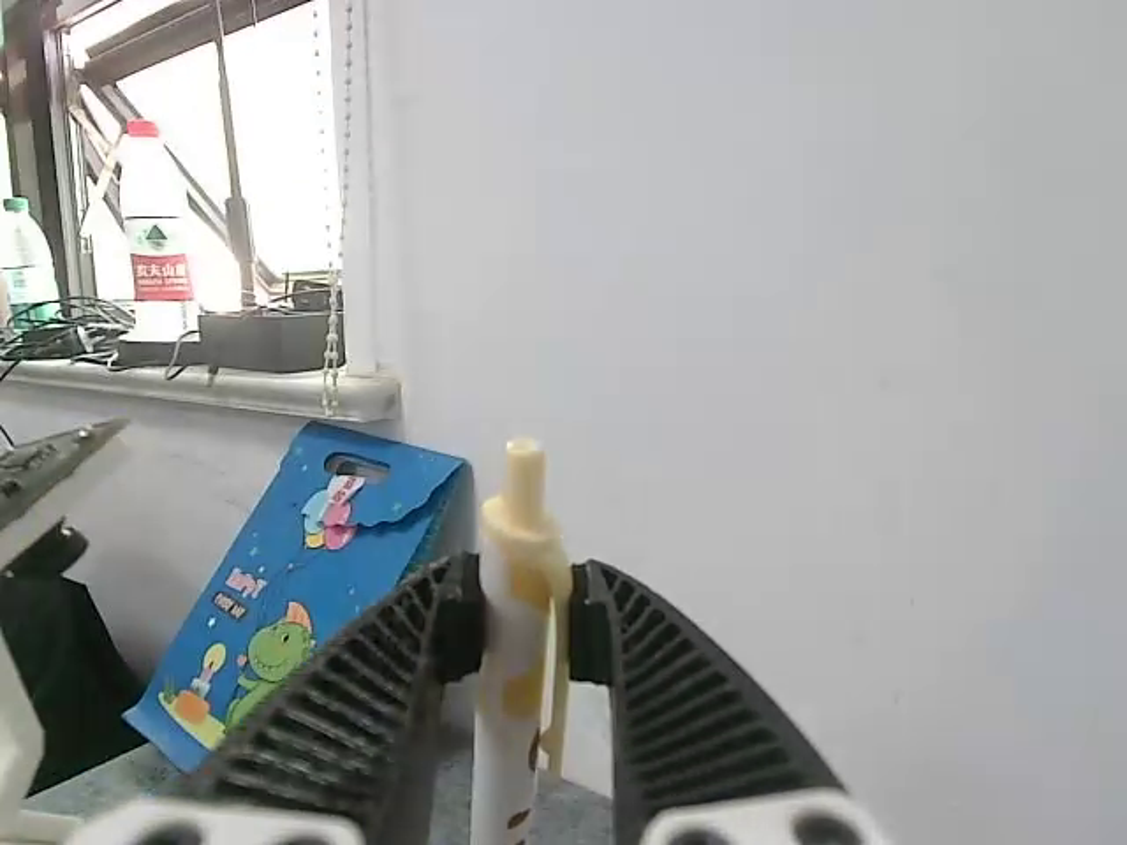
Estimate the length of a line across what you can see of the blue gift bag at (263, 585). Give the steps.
Physical size: about 27.5 cm
Endpoints: (154, 674), (430, 451)
Size in the image = sqrt((430 - 154)^2 + (674 - 451)^2) = 355 px
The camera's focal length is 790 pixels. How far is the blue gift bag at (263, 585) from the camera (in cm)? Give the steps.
Depth = focal length * physical size / size in the image = 790 * 27.5 / 355 = 61.2 cm
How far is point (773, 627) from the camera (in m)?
0.46
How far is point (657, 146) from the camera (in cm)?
46.7
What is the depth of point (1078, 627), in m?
0.36
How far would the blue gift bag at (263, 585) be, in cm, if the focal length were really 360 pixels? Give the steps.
Depth = focal length * physical size / size in the image = 360 * 27.5 / 355 = 27.9 cm
